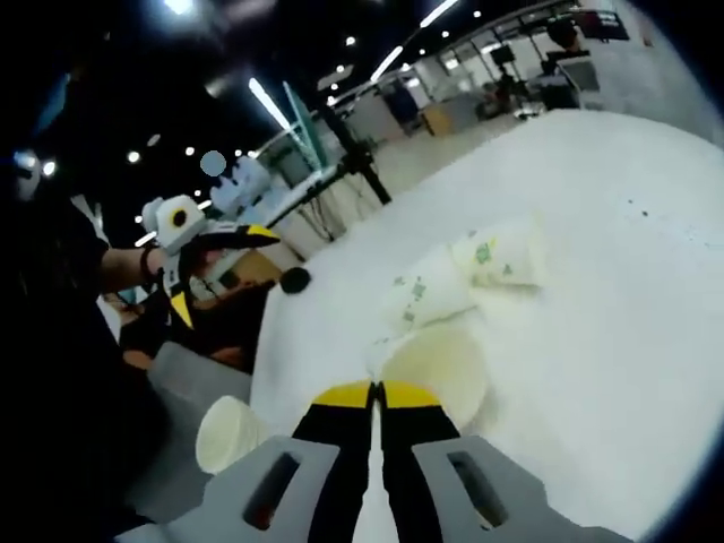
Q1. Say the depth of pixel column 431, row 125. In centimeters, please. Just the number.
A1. 413.0

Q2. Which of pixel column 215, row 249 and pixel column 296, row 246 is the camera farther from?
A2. pixel column 296, row 246

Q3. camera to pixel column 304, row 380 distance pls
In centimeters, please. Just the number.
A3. 27.8

